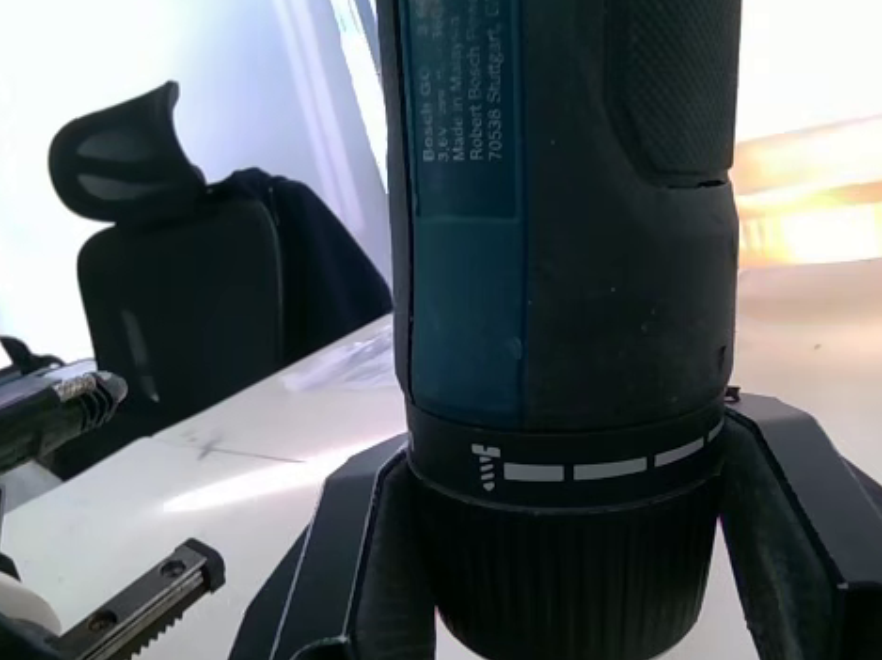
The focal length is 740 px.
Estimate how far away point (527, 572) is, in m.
0.08
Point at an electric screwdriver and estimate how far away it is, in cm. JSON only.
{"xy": [563, 83], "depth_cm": 6.5}
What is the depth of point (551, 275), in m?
0.07
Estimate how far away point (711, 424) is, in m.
0.08
